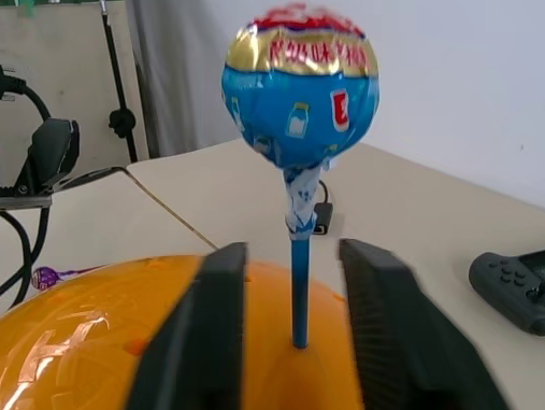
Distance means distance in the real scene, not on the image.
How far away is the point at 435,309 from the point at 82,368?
0.10 m

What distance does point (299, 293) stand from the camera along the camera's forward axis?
3.99 inches

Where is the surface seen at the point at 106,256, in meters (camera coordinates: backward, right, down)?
(-0.457, -0.182, 0.057)

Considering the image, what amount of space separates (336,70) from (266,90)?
0.02 m

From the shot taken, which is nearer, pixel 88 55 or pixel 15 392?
pixel 15 392

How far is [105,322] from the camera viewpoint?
129 mm

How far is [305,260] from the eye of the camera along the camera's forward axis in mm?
102

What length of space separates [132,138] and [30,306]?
93.3 cm

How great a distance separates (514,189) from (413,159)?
0.531ft

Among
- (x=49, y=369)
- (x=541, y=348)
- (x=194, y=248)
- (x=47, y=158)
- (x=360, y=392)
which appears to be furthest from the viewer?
(x=194, y=248)

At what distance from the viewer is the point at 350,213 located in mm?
533

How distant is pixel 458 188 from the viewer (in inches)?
23.00

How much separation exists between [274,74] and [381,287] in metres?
0.05

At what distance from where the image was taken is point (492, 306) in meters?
0.36

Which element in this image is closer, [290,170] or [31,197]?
[290,170]

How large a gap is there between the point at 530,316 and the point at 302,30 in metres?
0.34

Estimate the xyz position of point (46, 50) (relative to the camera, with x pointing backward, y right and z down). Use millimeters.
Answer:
(-875, -472, -324)

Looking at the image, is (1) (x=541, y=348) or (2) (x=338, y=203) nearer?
(1) (x=541, y=348)

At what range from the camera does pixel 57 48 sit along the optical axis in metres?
0.88

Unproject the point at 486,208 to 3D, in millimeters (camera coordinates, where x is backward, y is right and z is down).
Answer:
(-533, 274, 4)

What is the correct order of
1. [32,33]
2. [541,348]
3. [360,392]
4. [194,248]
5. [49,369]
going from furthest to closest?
[32,33]
[194,248]
[541,348]
[49,369]
[360,392]

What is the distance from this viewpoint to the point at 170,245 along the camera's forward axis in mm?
484

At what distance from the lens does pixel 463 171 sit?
0.62m
